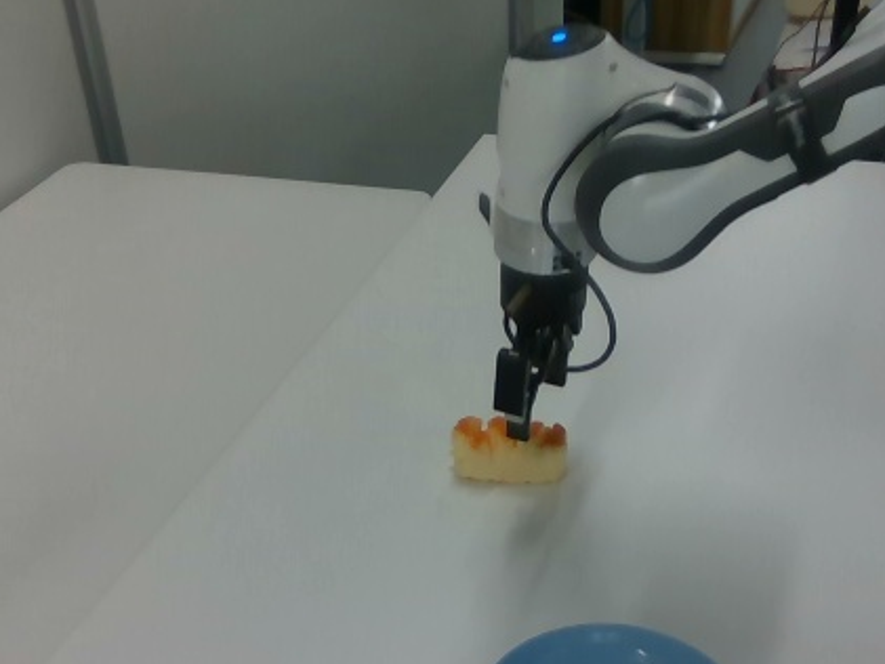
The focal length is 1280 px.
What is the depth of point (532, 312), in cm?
107.3
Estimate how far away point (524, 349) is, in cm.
108.3
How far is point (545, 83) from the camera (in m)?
0.941
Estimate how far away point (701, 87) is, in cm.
96.9
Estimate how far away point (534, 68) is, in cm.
94.1
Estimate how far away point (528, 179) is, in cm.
99.4
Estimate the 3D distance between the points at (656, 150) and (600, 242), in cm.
7.8
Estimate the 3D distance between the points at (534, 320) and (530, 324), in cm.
0.6
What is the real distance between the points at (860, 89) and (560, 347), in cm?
40.8
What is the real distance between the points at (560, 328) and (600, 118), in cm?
21.2
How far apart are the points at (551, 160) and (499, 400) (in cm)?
21.6
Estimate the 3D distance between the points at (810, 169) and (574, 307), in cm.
25.9
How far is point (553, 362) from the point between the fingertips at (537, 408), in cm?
4.9
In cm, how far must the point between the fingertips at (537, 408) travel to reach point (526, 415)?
5.8
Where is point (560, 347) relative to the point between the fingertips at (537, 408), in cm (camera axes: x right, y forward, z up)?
2.2, 0.2, 5.7
